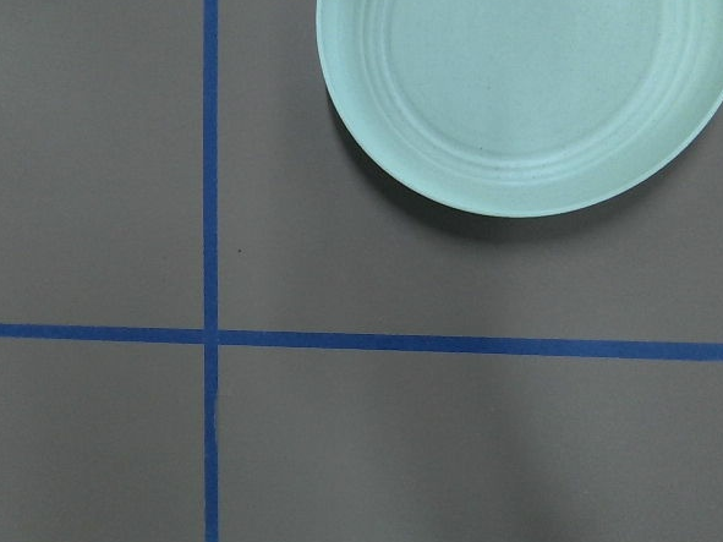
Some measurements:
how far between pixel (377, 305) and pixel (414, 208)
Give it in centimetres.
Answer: 6.5 cm
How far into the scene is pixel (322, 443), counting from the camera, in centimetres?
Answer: 37.1 cm
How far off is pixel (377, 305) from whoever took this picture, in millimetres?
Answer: 360 mm
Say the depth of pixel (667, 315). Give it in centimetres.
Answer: 32.7 cm
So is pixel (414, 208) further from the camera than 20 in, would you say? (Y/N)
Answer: N
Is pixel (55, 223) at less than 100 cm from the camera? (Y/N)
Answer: Y
